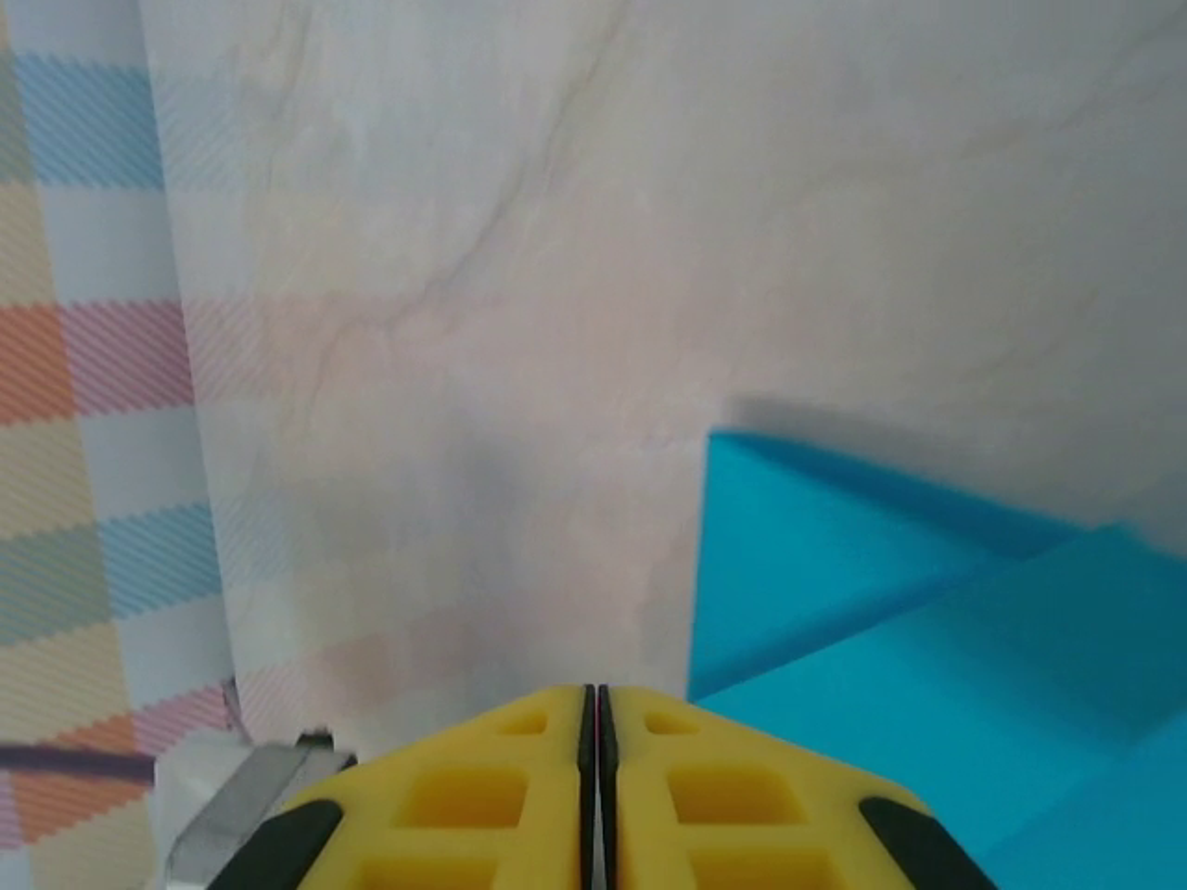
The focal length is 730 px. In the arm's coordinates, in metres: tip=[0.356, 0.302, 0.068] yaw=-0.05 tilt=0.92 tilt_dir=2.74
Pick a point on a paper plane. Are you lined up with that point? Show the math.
Paper plane: pixel (872, 557)
Where the gripper would land if it went straight down: (836, 610)
Error right in the image ≈ 0.006 m
Error up in the image ≈ 0.011 m
Image right, in the arm's axes = (cos(yaw), sin(yaw)) = (cos(-0.05), sin(-0.05)) = (0.999, -0.050)
Image up, in the arm's axes = (-sin(yaw), cos(yaw)) = (0.050, 0.999)
Move = error right × image right + error up × image up = 0.006 × (0.999, -0.050) + 0.011 × (0.050, 0.999) = (0.007, 0.011) m
Target = tip + move = (0.356, 0.302) + (0.007, 0.011) = (0.363, 0.313) m
Distance to move = √(0.007² + 0.011²) = 0.013 m
Lined up (within 0.02 m)? 0.013 < 0.02, so yes
